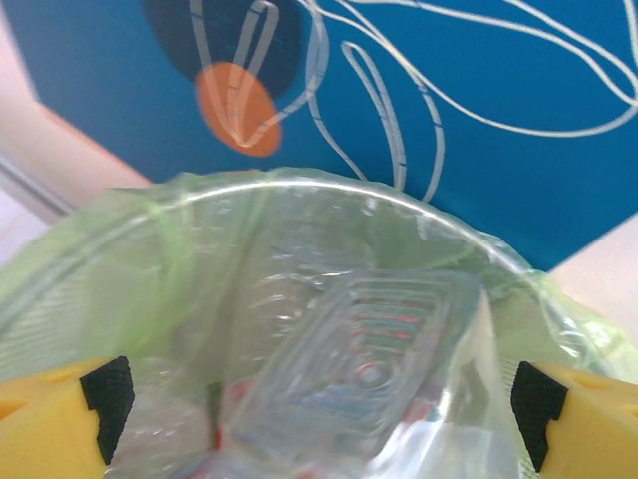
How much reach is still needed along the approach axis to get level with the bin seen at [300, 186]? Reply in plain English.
Measured along the approach axis, the fingertips are short of the bin seen at [300, 186] by 108 mm.
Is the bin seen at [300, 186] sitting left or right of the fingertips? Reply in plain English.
To center on the bin seen at [300, 186], the arm must translate left.
